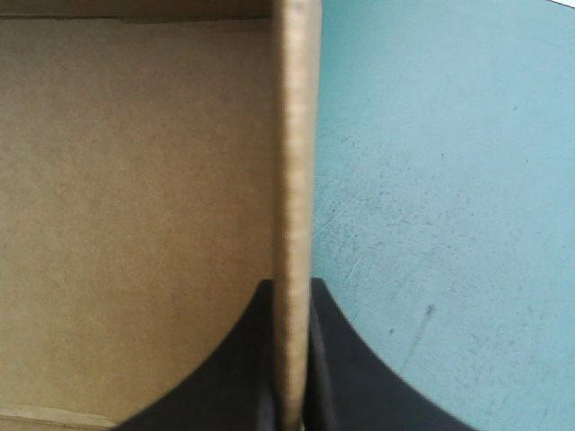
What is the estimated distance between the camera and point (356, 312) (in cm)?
38.5

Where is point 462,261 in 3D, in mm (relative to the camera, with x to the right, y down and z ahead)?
(155, 59, 393)

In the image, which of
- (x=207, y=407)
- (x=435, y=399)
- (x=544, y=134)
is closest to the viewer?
(x=207, y=407)

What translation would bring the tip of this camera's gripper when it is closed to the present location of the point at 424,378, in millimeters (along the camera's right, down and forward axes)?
(111, 118, 242)

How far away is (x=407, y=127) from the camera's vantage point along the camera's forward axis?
0.438 m

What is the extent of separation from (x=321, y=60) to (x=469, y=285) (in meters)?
0.266

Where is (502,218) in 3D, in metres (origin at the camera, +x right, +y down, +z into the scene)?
(0.195, 0.022, 0.402)

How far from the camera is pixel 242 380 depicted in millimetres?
73

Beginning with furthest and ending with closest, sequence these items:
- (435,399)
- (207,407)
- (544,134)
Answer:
(544,134), (435,399), (207,407)

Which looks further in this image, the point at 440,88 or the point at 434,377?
the point at 440,88

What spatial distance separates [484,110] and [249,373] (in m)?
0.430

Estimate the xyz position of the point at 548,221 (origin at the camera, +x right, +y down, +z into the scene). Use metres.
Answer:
(0.233, 0.024, 0.399)

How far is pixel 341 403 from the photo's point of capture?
0.220 ft

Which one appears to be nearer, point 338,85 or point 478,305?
point 478,305

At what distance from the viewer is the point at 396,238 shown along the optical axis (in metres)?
0.404

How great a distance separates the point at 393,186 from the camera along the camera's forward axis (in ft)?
1.379

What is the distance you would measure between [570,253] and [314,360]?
0.389 m

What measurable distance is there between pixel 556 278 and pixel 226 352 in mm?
388

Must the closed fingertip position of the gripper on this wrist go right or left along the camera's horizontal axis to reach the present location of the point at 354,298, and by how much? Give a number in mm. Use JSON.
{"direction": "right", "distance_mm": 58}

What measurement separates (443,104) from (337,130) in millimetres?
108

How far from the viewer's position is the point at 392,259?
0.398m

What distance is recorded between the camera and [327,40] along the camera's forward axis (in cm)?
47.8

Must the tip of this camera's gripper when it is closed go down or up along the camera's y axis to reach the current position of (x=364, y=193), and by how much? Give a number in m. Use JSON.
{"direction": "up", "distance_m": 0.033}

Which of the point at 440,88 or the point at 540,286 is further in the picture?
the point at 440,88

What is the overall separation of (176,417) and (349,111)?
411 millimetres

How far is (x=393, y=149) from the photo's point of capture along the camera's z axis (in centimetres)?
43.2

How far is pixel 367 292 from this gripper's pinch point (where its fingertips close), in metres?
0.282
